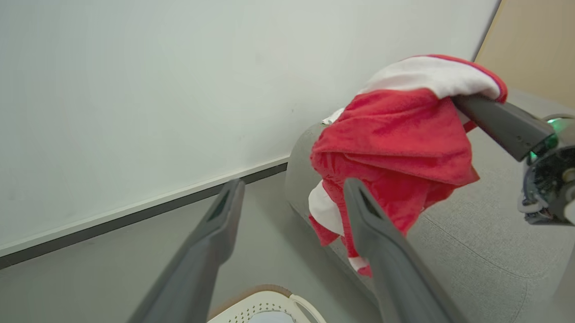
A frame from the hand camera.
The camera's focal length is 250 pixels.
Operator: What distance separates pixel x=410, y=26 from the camera? Report lengths in cm. Return JSON.
Robot: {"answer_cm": 98.7}
Operator: For this photo, is pixel x=383, y=50 or pixel x=36, y=168 closer to the camera? Return JSON.
Robot: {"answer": "pixel x=36, y=168"}
Operator: For this photo, is pixel x=401, y=210 or pixel x=285, y=120 closer to the camera? Return JSON.
Robot: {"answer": "pixel x=401, y=210"}
Operator: camera to pixel x=520, y=127 distance pls
Report lengths in cm. Return JSON.
Robot: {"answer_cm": 15.7}
Operator: Range to pixel x=452, y=75? Report lengths in cm. Return JSON.
Robot: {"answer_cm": 15.1}
